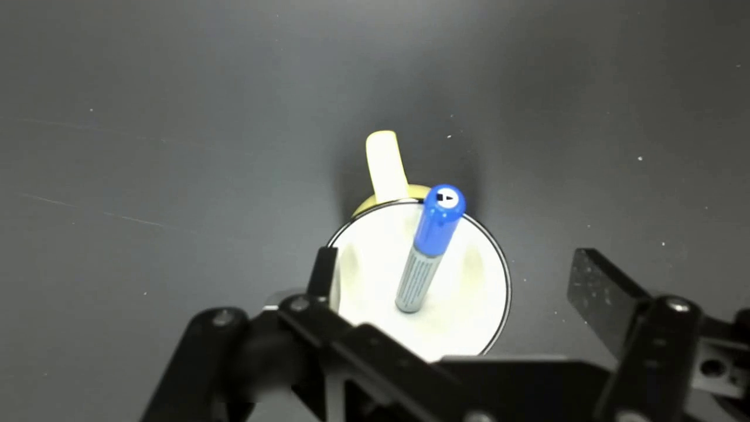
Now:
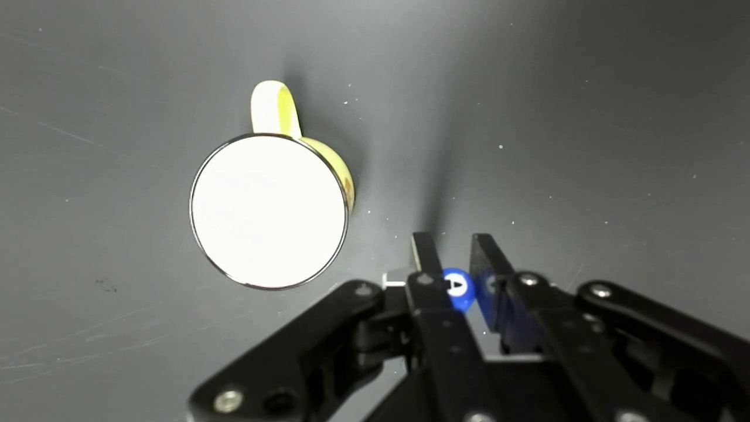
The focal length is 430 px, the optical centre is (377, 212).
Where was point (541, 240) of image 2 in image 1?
[701, 261]
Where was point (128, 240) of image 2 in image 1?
hidden
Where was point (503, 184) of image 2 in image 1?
[648, 204]
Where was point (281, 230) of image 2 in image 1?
[431, 313]
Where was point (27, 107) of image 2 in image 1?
[91, 199]
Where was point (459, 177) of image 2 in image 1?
[594, 203]
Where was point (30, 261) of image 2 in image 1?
[115, 365]
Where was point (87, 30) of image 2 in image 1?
[147, 104]
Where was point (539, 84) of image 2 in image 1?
[682, 80]
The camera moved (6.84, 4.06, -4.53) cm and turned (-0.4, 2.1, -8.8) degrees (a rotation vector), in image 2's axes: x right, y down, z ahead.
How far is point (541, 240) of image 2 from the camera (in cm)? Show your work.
In image 1: (701, 261)
Lens distortion: small
Without the rotation = (701, 261) rotated by (0.4, -2.1, 8.8) degrees = (666, 303)
Shift in x = 666 − 541 = 125 px
Pixels from centre = 666 − 377 = 289 px
Depth = (focal length × move right − pixels from centre × move ahead) ÷ shift = (430 × 6.84 − 289 × (-4.53)) ÷ 125 = (2941.2 − (-1309.17)) ÷ 125 = 4250.37 ÷ 125 = 34.0 cm
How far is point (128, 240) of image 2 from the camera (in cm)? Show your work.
In image 1: hidden, so can't triangulate
Depth by eye ≈ 35.8 cm
